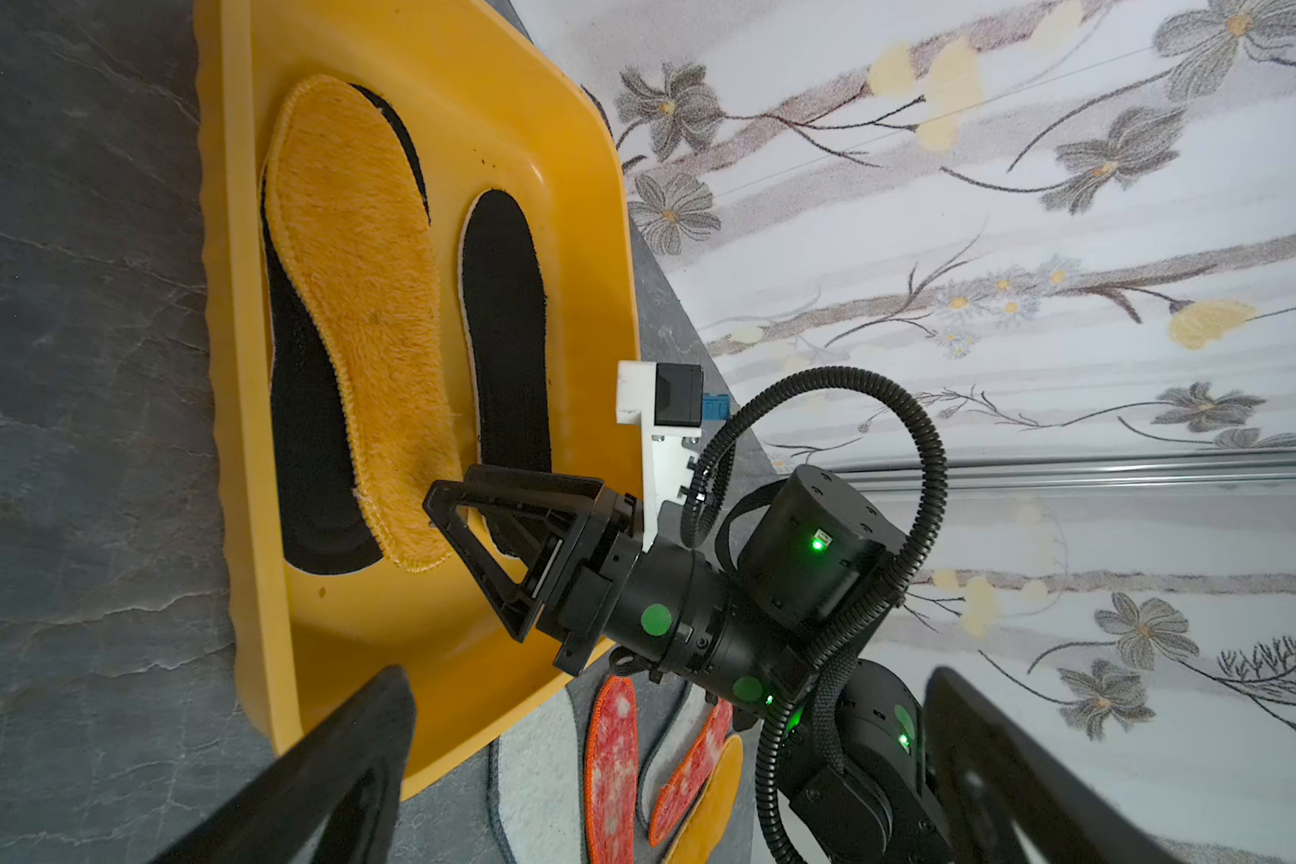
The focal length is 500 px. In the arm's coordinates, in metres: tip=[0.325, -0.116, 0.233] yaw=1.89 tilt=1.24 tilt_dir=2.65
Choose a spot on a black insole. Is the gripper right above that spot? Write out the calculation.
Black insole: at (304, 436)
Spot straight below the gripper: (246, 638)
Offset right in the picture ≈ 0.032 m
Offset up in the picture ≈ 0.072 m
Picture right, in the arm's axes = (cos(yaw), sin(yaw)) = (cos(1.89), sin(1.89)) = (-0.314, 0.949)
Picture up, in the arm's axes = (-sin(yaw), cos(yaw)) = (-0.949, -0.314)
Move = offset right · picture right + offset up · picture up = 0.032 · (-0.314, 0.949) + 0.072 · (-0.949, -0.314) = (-0.078, 0.008) m
Target = tip + move = (0.325, -0.116) + (-0.078, 0.008) = (0.247, -0.108) m
Length of the move = √((-0.078)² + 0.008²) = 0.078 m
Lined up (within 0.02 m)? 0.078 ≥ 0.02, so no
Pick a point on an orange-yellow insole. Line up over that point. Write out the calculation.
Orange-yellow insole: at (358, 283)
Spot straight below the gripper: (246, 638)
Offset right in the picture ≈ 0.036 m
Offset up in the picture ≈ 0.142 m
Picture right, in the arm's axes = (cos(yaw), sin(yaw)) = (cos(1.89), sin(1.89)) = (-0.314, 0.949)
Picture up, in the arm's axes = (-sin(yaw), cos(yaw)) = (-0.949, -0.314)
Move = offset right · picture right + offset up · picture up = 0.036 · (-0.314, 0.949) + 0.142 · (-0.949, -0.314) = (-0.146, -0.010) m
Target = tip + move = (0.325, -0.116) + (-0.146, -0.010) = (0.179, -0.126) m
Length of the move = √((-0.146)² + (-0.010)²) = 0.146 m
Lined up before moving (within 0.02 m)? 0.146 ≥ 0.02, so no
